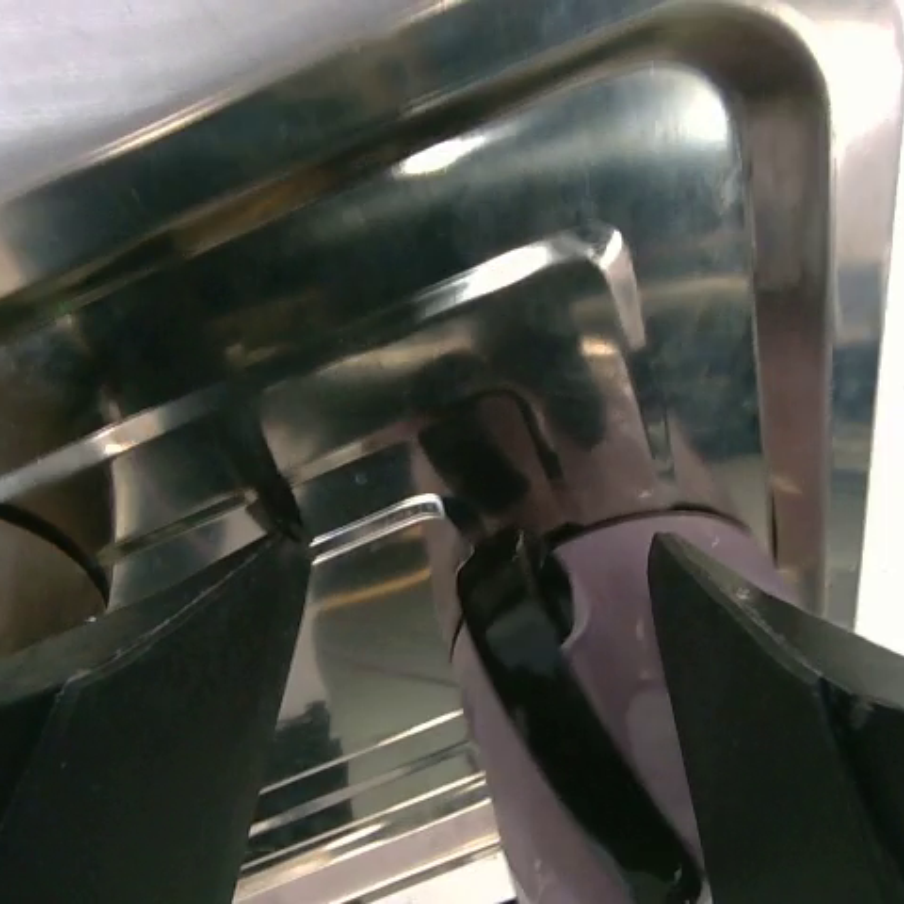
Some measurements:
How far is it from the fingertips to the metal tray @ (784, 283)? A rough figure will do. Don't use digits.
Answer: eight centimetres
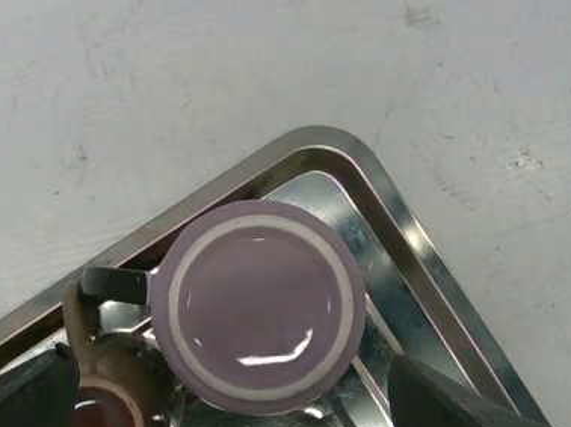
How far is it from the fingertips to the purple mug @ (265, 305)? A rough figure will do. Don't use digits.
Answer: eight centimetres
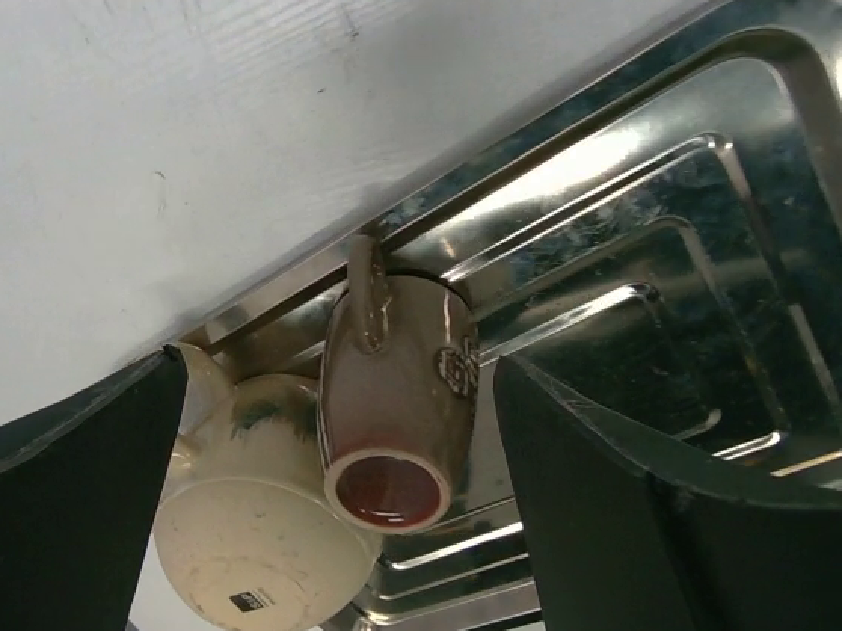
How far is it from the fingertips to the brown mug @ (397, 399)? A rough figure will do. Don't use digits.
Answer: five centimetres
